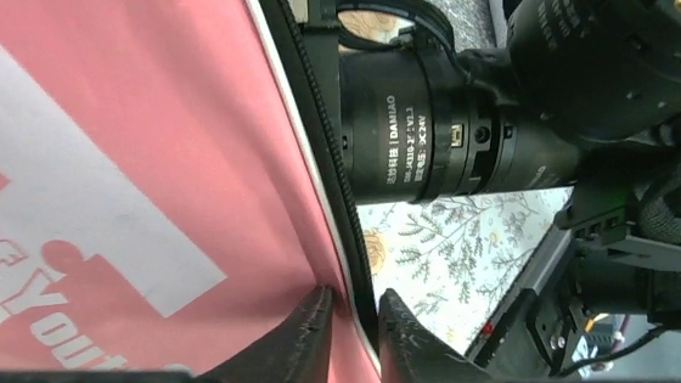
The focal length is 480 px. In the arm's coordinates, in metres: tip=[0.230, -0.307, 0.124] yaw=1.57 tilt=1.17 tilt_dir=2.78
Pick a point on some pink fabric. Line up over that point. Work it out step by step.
Pink fabric: pixel (147, 227)
Spot straight below the gripper: (208, 305)
Offset right in the picture ~ -0.056 m
Offset up in the picture ~ 0.019 m
Picture right, in the arm's axes = (cos(yaw), sin(yaw)) = (cos(1.57), sin(1.57)) = (0.001, 1.000)
Picture up, in the arm's axes = (-sin(yaw), cos(yaw)) = (-1.000, 0.001)
Move = offset right * picture right + offset up * picture up = -0.056 * (0.001, 1.000) + 0.019 * (-1.000, 0.001) = (-0.019, -0.056) m
New position = tip + move = (0.230, -0.307) + (-0.019, -0.056) = (0.211, -0.363) m
Length of the move = sqrt((-0.019)**2 + (-0.056)**2) = 0.059 m
Lined up before moving (within 0.02 m)? 0.059 >= 0.02, so no
